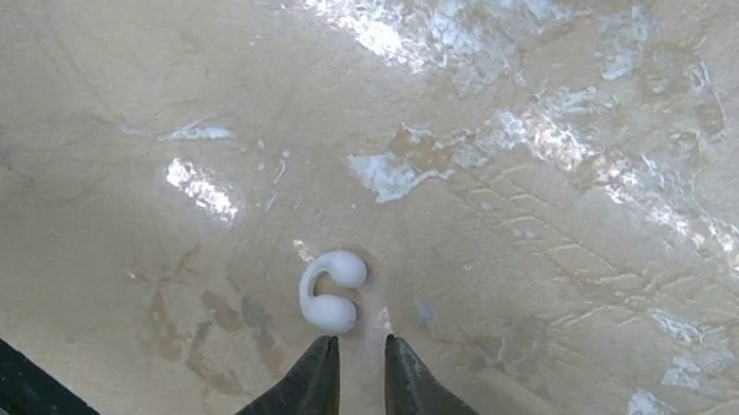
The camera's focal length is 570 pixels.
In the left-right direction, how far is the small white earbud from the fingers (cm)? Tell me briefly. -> Estimate: 1.0 cm to the left.
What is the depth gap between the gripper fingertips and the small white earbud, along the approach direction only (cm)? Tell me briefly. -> That'd be 3.6 cm.
